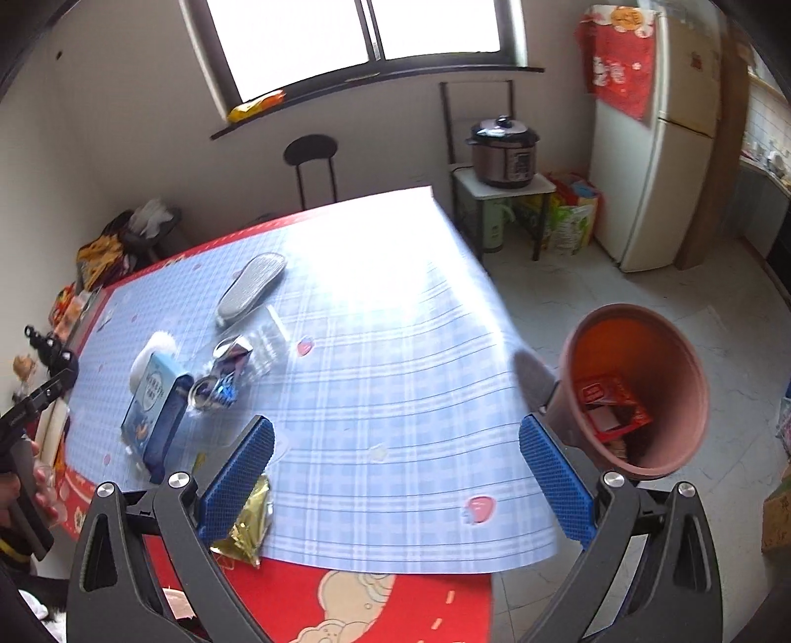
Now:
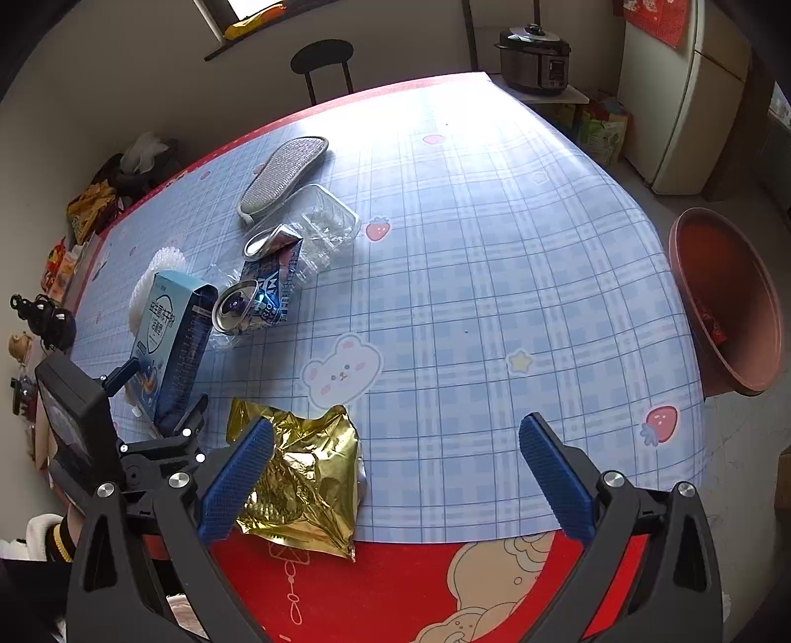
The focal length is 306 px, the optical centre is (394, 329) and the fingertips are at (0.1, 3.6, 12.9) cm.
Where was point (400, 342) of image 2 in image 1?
[304, 430]
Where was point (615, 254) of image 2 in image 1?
[467, 374]
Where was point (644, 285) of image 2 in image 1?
[484, 400]
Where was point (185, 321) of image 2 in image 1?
[170, 395]
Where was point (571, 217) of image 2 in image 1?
[442, 342]
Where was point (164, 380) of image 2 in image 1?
[153, 432]
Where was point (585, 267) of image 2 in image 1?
[441, 384]
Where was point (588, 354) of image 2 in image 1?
[430, 451]
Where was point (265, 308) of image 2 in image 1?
[222, 397]
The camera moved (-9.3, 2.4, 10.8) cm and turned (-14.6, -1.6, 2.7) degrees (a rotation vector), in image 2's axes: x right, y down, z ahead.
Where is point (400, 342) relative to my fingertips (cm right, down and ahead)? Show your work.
Match in image 1: (304, 430)
Lens distortion: too large to triangulate
Estimated depth ≈ 23.4 cm
Right of the camera = (x − centre x) × depth ÷ focal length = (400 − 394) × 23.4 ÷ 306 = 0.5 cm
Down from the camera = (y − centre y) × depth ÷ focal length = (342 − 329) × 23.4 ÷ 306 = 1.0 cm
From the fingertips = (right, down, depth) − fingertips = (0.5, 1.0, 23.4) − (0.1, 3.6, 12.9) = (0.4, -2.6, 10.5) cm
Between the fingers? no
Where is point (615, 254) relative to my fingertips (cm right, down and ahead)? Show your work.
Match in image 1: (467, 374)
Lens distortion: too large to triangulate
Estimated depth ≈ 19.0 cm
Right of the camera ≈ 17.5 cm
Down from the camera ≈ -5.9 cm
From the fingertips = (right, down, depth) − fingertips = (17.5, -5.9, 19.0) − (0.1, 3.6, 12.9) = (17.4, -9.5, 6.1) cm
Between the fingers? no
